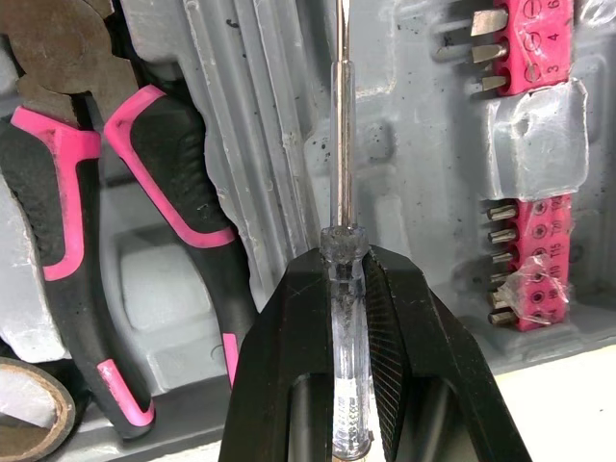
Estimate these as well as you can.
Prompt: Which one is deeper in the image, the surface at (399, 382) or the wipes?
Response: Not visible.

